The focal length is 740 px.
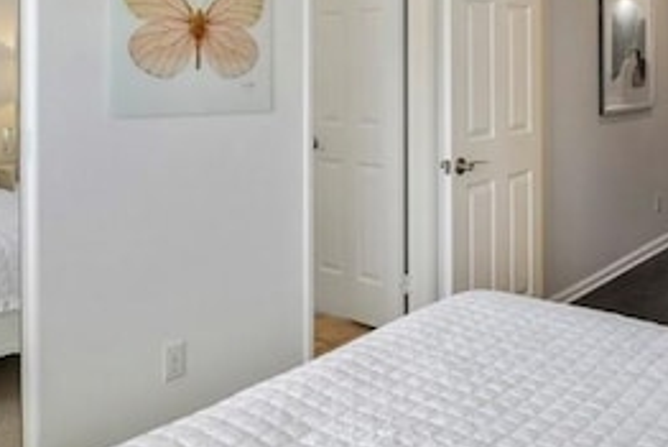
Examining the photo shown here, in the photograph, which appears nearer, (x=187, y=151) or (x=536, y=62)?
(x=187, y=151)

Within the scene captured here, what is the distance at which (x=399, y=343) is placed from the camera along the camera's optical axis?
6.23 ft

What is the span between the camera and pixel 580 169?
4.23 metres

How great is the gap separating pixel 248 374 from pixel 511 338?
1315mm

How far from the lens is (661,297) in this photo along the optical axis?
412 cm

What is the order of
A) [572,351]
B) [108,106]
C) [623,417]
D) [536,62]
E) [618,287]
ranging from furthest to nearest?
[618,287] > [536,62] > [108,106] > [572,351] > [623,417]

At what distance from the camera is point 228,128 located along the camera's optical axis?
273 centimetres

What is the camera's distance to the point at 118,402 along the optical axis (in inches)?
103

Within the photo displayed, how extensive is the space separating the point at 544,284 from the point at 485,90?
1.22 meters

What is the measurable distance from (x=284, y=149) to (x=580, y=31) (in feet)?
7.20

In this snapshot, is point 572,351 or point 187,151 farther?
point 187,151

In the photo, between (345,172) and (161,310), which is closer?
(161,310)

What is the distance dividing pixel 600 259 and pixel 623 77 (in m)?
1.18

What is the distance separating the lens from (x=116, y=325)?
2567mm

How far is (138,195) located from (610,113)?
10.0 ft

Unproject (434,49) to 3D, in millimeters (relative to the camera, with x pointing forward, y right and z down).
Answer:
(3372, 472, -810)

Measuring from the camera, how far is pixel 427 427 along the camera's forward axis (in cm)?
147

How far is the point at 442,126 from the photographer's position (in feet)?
10.5

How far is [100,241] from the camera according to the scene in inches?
97.6

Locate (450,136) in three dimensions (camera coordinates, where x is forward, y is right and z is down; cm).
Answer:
(313, 50, -37)

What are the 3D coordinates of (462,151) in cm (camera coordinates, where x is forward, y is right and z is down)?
(319, 57, -31)

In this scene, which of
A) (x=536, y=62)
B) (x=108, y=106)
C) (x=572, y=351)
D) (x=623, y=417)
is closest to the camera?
(x=623, y=417)

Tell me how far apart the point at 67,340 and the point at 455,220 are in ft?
4.98
